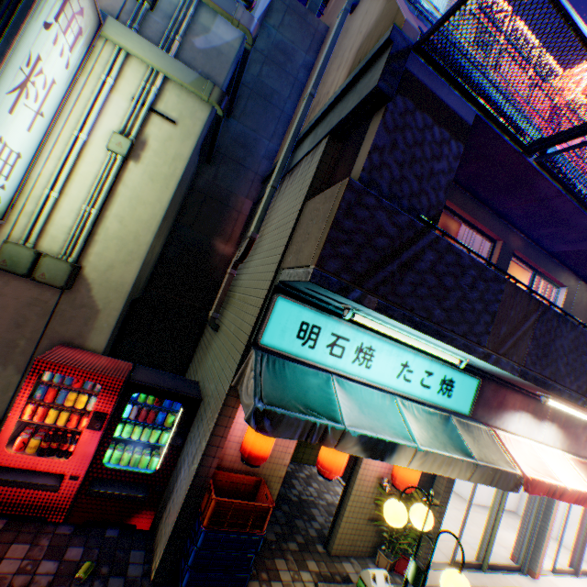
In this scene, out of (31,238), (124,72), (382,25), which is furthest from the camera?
(124,72)

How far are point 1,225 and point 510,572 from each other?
12.7 m

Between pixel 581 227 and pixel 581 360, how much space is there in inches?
96.2

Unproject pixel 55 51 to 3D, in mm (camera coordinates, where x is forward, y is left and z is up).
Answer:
(3770, 3057, 3104)

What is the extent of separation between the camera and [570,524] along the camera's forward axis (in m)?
10.1

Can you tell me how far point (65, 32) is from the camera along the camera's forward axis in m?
3.80

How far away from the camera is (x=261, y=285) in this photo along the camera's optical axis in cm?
449

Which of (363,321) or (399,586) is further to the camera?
(399,586)

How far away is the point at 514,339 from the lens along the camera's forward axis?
14.2ft

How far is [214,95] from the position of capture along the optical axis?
205 inches

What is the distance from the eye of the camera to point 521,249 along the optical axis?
6352 mm

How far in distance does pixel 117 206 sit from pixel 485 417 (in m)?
7.86

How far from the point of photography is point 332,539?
5.52 metres

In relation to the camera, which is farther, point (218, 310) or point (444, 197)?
point (218, 310)

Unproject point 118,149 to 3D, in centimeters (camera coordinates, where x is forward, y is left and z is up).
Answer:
(475, 283, 234)

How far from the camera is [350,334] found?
14.7ft

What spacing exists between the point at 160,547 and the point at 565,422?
8.63 m

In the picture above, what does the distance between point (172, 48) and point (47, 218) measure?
11.6ft

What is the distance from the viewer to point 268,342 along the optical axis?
400 cm

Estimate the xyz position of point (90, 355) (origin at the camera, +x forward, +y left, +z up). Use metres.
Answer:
(4.66, 3.23, -0.98)

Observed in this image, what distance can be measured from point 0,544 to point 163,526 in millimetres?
1826

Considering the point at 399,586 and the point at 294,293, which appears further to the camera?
the point at 399,586

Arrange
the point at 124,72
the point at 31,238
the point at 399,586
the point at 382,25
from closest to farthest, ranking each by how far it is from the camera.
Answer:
1. the point at 382,25
2. the point at 31,238
3. the point at 124,72
4. the point at 399,586
